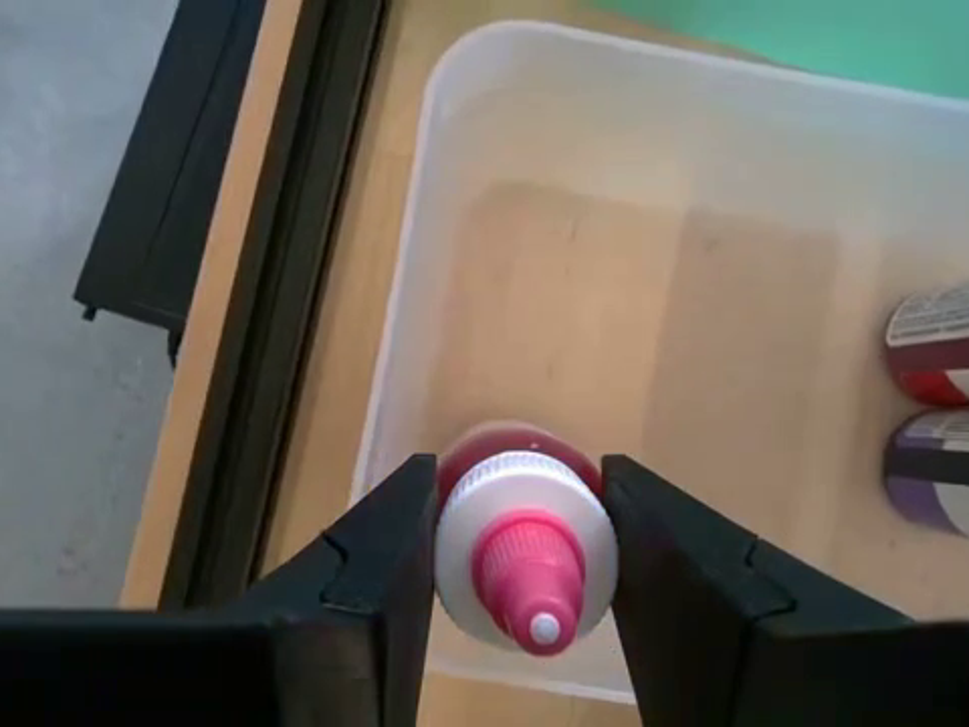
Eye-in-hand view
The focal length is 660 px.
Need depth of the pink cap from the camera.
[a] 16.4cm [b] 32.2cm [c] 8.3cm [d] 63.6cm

c

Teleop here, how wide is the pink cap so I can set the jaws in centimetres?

1.4cm

